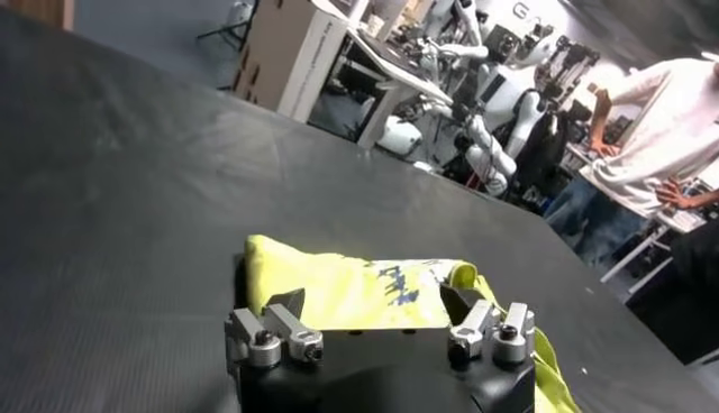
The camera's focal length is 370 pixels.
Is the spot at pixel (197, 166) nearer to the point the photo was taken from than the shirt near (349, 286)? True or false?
False

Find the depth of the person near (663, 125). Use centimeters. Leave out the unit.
155.7

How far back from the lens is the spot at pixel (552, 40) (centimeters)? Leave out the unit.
187.2

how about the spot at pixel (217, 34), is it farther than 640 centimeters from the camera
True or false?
False

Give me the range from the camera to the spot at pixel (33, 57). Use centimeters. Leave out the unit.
37.0

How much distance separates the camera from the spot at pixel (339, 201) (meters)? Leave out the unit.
0.457

